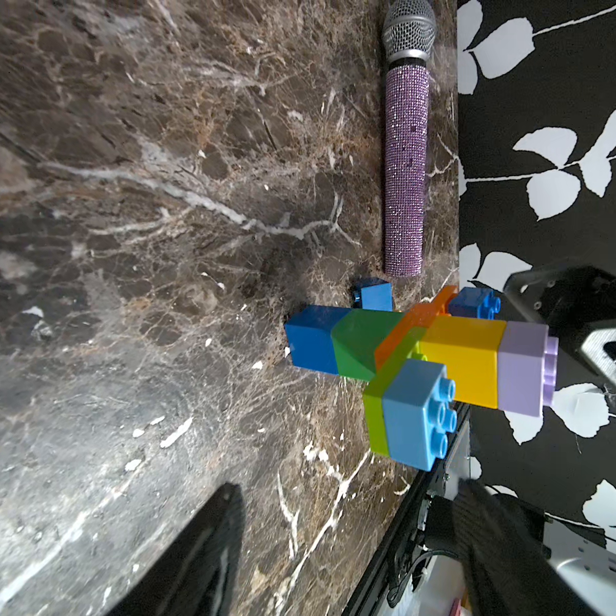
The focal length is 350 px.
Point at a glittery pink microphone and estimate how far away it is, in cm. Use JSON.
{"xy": [405, 159], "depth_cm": 32.7}
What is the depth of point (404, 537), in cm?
42.2
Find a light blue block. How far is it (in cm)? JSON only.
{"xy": [420, 362], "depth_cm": 16.8}
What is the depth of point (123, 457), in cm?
15.2
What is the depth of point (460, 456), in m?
0.694
